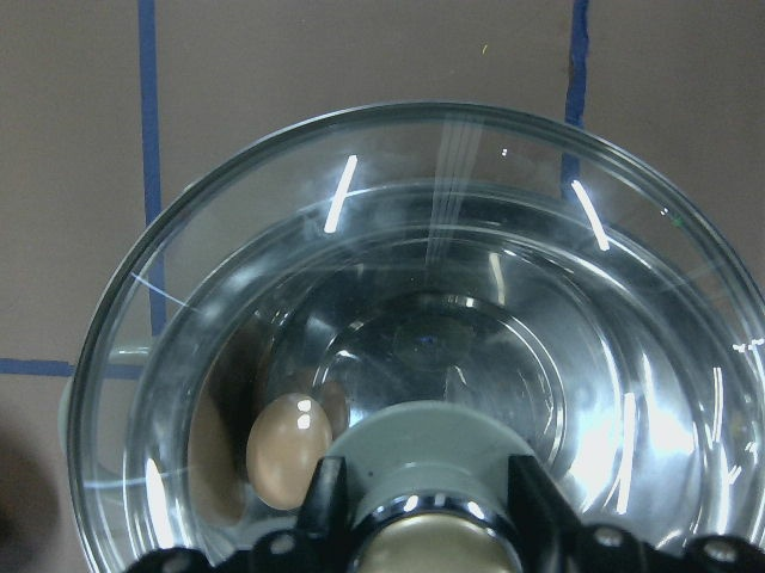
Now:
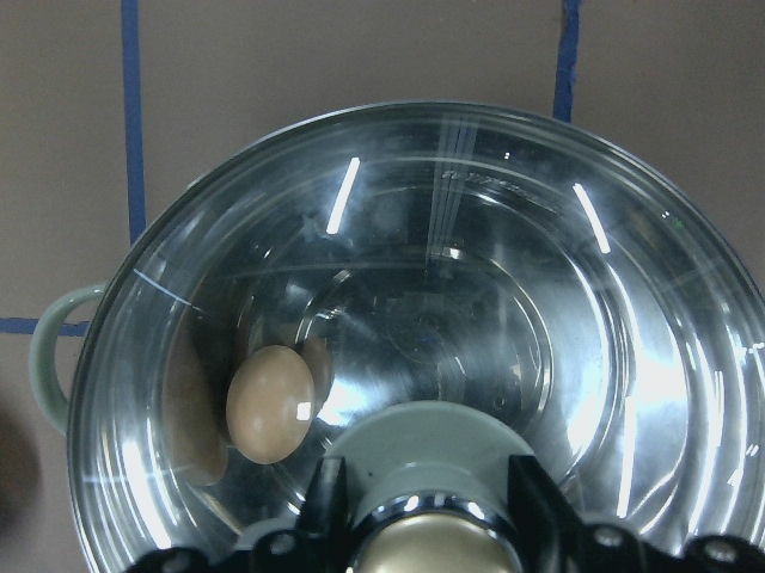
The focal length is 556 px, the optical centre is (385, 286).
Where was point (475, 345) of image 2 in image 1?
[487, 386]
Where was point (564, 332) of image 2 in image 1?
[576, 375]
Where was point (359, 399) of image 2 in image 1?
hidden
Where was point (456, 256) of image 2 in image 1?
[464, 303]
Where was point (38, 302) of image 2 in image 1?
[57, 341]
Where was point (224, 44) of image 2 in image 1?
[236, 93]
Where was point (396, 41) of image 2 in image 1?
[404, 88]
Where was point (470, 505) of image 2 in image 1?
moved
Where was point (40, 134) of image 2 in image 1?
[58, 182]
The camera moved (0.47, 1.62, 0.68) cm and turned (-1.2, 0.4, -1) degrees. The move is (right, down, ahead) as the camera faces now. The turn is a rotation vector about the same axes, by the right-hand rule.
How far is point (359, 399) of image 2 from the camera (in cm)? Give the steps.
Match in image 1: hidden, so can't triangulate
Depth ~ 29.1 cm
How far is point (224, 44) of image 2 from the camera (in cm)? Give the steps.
Match in image 1: (236, 93)
Lens distortion: small
Without the rotation = (236, 93) rotated by (1.2, -0.4, 1) degrees = (234, 77)
Disparity in y = 77 - 44 = 33 px
Pixels from centre = 77 - 286 = -209 px
Depth = (focal length * move down - pixels from centre * move ahead) / disparity = (556 * 1.62 - (-209) * 0.68) / 33 = (900.72 - (-142.12)) / 33 = 1042.84 / 33 = 31.6 cm
